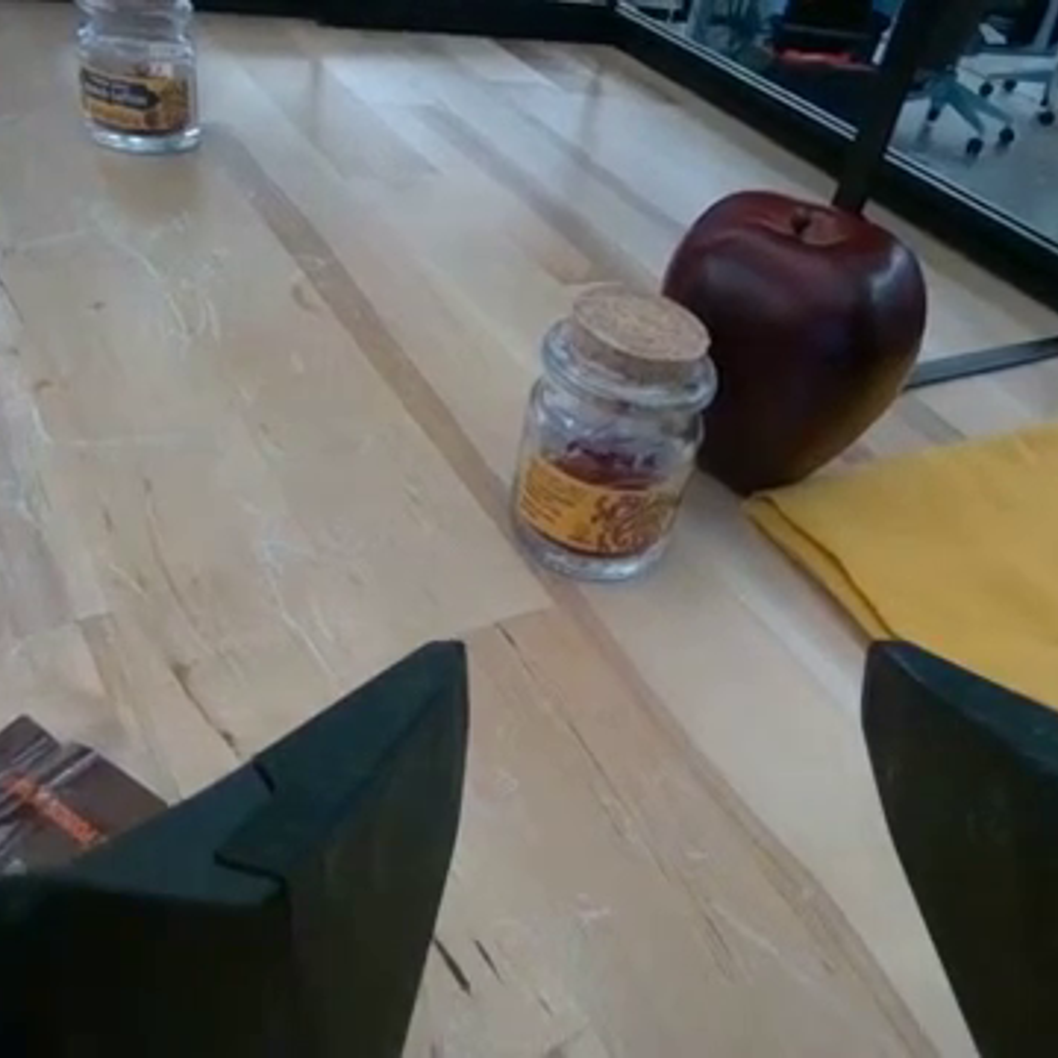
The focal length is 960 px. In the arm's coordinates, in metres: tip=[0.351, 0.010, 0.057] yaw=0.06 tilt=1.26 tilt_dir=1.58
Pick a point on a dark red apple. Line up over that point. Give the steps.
Dark red apple: pixel (797, 277)
Going straight down, the gripper lands at: (584, 983)
Gap right in the image ≈ 0.039 m
Gap up in the image ≈ 0.137 m
Image right, in the arm's axes = (cos(yaw), sin(yaw)) = (cos(0.06), sin(0.06)) = (0.998, 0.060)
Image up, in the arm's axes = (-sin(yaw), cos(yaw)) = (-0.060, 0.998)
Move = gap right × image right + gap up × image up = 0.039 × (0.998, 0.060) + 0.137 × (-0.060, 0.998) = (0.031, 0.139) m
Target = tip + move = (0.351, 0.010) + (0.031, 0.139) = (0.382, 0.149) m
Distance to move = √(0.031² + 0.139²) = 0.142 m
Lined up to begin with (within 0.02 m)? 0.142 ≥ 0.02, so no
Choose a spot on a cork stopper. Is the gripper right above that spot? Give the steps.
Cork stopper: pixel (639, 333)
Going straight down, the gripper lands at: (584, 983)
Gap right in the image ≈ 0.002 m
Gap up in the image ≈ 0.113 m
Image right, in the arm's axes = (cos(yaw), sin(yaw)) = (cos(0.06), sin(0.06)) = (0.998, 0.060)
Image up, in the arm's axes = (-sin(yaw), cos(yaw)) = (-0.060, 0.998)
Move = gap right × image right + gap up × image up = 0.002 × (0.998, 0.060) + 0.113 × (-0.060, 0.998) = (-0.005, 0.113) m
Target = tip + move = (0.351, 0.010) + (-0.005, 0.113) = (0.346, 0.123) m
Distance to move = √((-0.005)² + 0.113²) = 0.113 m
Lined up (within 0.02 m)? 0.113 ≥ 0.02, so no
